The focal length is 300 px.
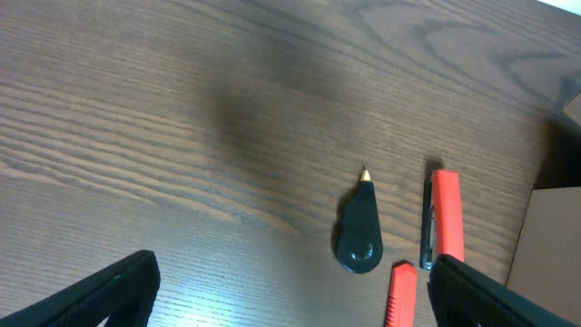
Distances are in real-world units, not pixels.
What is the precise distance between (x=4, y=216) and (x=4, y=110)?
0.10 m

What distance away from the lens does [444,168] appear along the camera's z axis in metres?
0.32

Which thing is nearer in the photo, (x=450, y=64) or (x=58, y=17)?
(x=58, y=17)

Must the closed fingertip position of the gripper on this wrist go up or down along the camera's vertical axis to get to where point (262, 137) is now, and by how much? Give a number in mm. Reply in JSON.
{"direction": "up", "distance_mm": 60}

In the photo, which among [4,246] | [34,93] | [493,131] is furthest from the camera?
[493,131]

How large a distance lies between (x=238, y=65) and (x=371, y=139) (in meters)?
0.16

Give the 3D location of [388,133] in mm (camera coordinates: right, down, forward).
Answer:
(103, -34, 320)

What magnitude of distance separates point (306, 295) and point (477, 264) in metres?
0.19

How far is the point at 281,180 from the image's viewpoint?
29.3 centimetres

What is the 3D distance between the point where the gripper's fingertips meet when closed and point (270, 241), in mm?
192

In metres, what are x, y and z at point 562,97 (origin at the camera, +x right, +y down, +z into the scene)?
(0.339, -0.084, 0.366)

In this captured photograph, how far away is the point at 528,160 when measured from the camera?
1.129 feet

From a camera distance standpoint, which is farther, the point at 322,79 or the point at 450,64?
the point at 450,64

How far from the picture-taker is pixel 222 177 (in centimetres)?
28.4

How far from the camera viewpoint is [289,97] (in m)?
0.31

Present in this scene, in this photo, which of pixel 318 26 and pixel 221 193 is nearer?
pixel 221 193

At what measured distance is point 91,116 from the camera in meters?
0.27

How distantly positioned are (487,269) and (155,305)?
1.099 feet

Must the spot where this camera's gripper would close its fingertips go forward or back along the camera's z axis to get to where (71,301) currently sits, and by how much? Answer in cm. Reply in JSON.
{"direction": "back", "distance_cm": 3.3}

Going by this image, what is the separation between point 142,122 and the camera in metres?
0.28

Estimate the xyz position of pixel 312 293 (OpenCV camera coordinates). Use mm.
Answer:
(19, 124, 281)

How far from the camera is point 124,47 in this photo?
0.29 m

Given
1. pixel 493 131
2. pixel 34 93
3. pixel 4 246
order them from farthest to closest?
pixel 493 131, pixel 34 93, pixel 4 246

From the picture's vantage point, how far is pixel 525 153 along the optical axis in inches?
13.58

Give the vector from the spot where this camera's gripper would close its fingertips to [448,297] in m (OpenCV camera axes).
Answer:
(0.046, 0.005, -0.010)

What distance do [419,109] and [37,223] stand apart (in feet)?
1.28

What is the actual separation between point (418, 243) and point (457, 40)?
248mm
